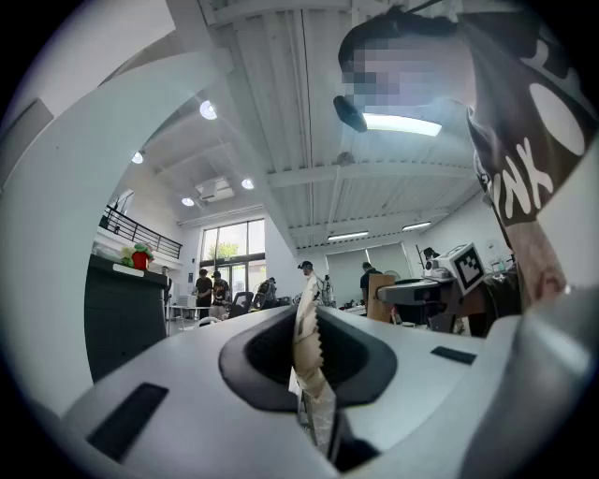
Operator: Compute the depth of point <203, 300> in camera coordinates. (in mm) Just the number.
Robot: 3076
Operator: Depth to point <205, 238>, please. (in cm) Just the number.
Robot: 623.6
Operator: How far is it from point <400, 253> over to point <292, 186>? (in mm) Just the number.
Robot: 5556
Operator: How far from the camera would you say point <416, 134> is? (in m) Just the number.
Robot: 1.386
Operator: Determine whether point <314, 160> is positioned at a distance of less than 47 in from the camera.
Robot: No.
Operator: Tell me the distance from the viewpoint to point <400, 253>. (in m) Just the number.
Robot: 5.362
